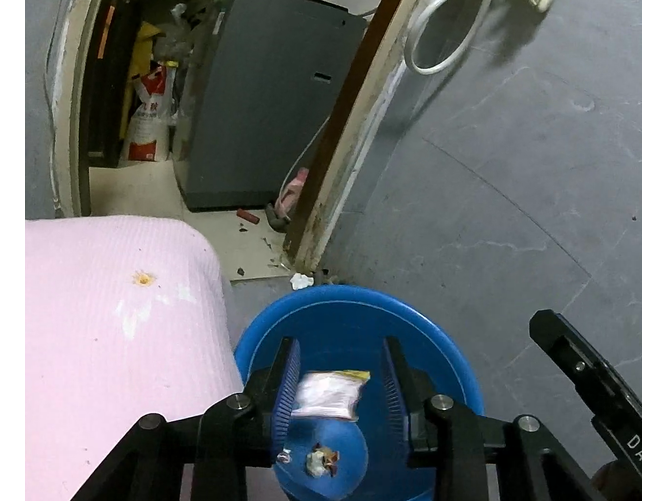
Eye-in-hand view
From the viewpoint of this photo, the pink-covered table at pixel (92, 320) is 12 centimetres away.
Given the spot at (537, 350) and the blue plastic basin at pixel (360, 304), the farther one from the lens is the spot at (537, 350).
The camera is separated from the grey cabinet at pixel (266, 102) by 92 centimetres.
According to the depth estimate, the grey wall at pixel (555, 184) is 45 centimetres from the camera.
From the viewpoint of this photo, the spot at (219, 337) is 17 centimetres away.
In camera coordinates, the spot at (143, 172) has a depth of 117 centimetres.
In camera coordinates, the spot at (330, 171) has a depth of 83 centimetres.
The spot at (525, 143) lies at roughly 50 centimetres from the camera.
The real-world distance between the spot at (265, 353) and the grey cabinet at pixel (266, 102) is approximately 89 centimetres.
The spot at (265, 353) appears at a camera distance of 29 centimetres.
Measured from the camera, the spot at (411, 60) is 53 centimetres away.
